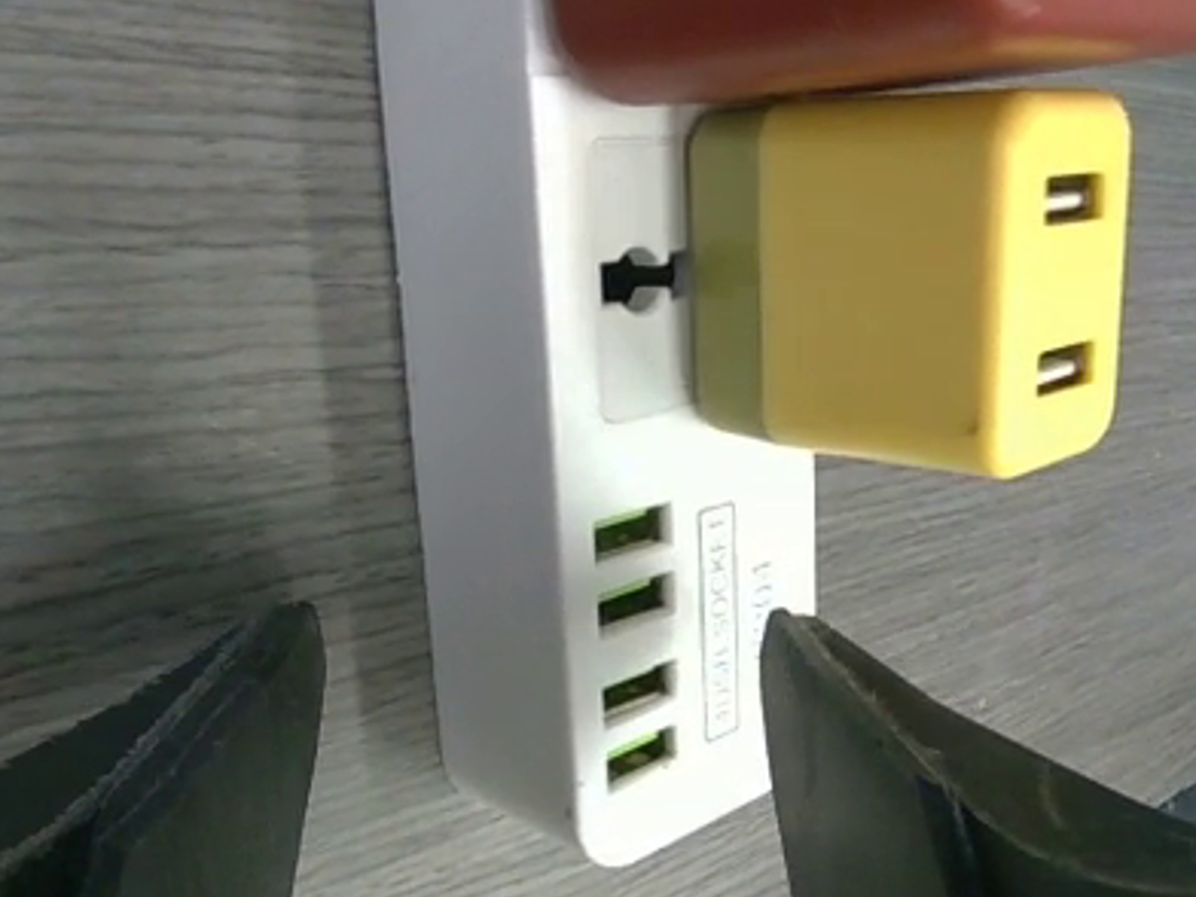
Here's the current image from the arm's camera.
Which is at less depth: the yellow plug or the white power strip?
the yellow plug
How wide do my fingers need to spread to hold the yellow plug?
around 4.8 centimetres
